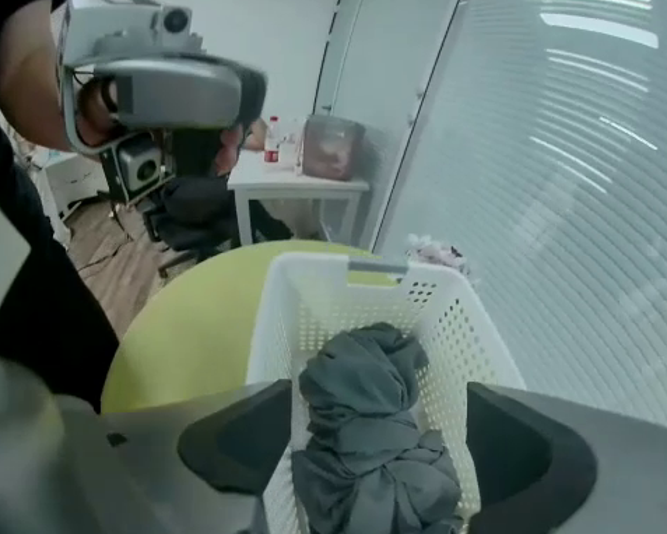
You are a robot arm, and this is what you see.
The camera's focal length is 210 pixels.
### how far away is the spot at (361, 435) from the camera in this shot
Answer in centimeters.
20.2cm, roughly.

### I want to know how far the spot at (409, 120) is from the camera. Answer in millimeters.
Roughly 623mm from the viewpoint.

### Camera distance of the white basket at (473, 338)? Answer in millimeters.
220mm from the camera.

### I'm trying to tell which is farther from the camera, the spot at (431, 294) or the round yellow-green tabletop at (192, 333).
The round yellow-green tabletop at (192, 333), it's more distant.

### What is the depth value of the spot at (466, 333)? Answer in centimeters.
Roughly 23.4cm.

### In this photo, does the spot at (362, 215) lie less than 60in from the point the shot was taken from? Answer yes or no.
yes

